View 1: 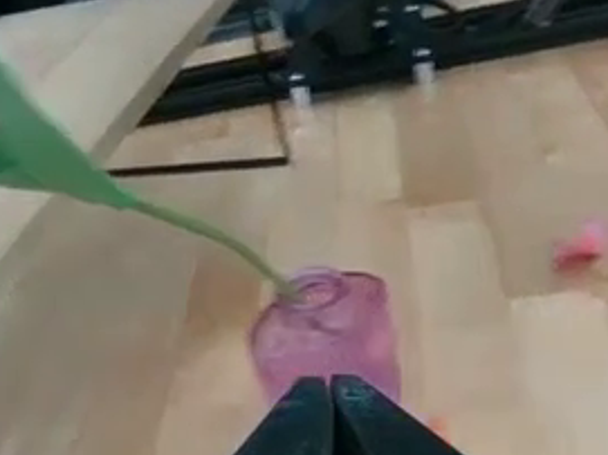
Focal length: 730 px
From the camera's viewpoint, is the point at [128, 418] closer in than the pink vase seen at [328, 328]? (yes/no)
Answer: No
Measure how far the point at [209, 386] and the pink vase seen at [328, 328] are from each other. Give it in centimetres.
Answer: 11.3
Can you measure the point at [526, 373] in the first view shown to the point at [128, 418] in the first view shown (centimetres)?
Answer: 20.7
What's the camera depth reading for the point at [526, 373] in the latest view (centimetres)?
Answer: 35.8
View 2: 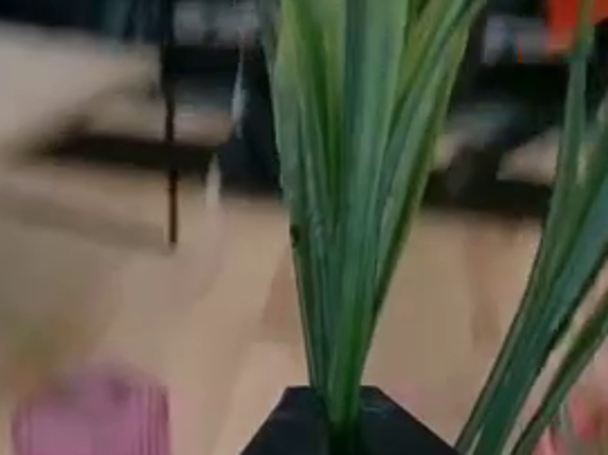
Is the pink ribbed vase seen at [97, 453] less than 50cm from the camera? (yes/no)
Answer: Yes
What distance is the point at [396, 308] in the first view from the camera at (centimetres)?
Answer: 41.4
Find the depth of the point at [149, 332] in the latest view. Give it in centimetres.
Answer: 46.1
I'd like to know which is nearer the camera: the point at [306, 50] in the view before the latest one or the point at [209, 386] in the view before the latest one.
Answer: point at [209, 386] in the view before the latest one
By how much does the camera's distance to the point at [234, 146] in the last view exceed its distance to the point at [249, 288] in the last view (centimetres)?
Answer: 14.3
